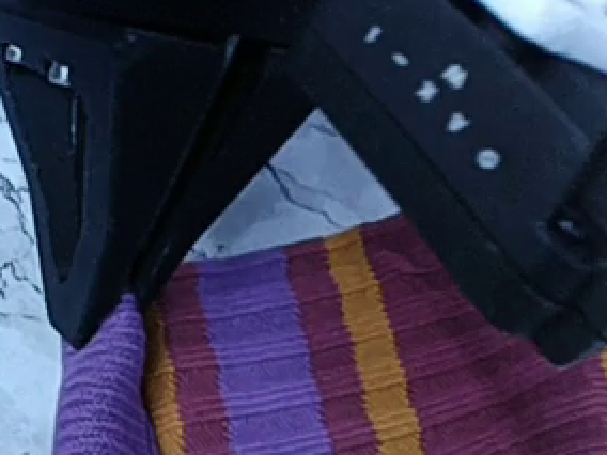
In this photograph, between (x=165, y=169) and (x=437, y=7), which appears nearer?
(x=437, y=7)

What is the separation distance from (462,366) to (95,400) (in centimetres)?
8.3

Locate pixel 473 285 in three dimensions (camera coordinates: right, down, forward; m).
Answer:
(0.017, 0.006, 0.072)

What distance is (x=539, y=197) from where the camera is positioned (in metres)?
0.067

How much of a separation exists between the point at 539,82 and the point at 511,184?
0.033 ft

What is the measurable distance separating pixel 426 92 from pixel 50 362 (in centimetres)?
12.3

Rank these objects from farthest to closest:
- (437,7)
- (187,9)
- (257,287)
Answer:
1. (257,287)
2. (187,9)
3. (437,7)

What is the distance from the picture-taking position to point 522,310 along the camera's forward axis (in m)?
0.069

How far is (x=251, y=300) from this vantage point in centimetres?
17.4

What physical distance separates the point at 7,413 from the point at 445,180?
12.5 cm

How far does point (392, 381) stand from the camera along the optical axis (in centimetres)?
16.5

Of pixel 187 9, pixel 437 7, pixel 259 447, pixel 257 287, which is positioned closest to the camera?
pixel 437 7

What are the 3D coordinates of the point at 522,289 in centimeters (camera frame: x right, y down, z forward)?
(2.1, 0.6, 6.8)

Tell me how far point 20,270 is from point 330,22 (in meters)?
0.125

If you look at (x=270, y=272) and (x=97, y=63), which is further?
(x=270, y=272)

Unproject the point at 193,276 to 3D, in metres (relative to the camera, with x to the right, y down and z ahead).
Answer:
(-0.027, 0.012, 0.176)

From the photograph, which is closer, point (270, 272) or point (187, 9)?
point (187, 9)

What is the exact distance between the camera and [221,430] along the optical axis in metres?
0.153

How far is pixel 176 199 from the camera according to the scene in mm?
142

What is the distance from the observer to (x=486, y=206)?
0.071 metres

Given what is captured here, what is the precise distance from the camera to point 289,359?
166 mm

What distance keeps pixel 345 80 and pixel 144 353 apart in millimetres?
89

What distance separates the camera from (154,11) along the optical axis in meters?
0.107
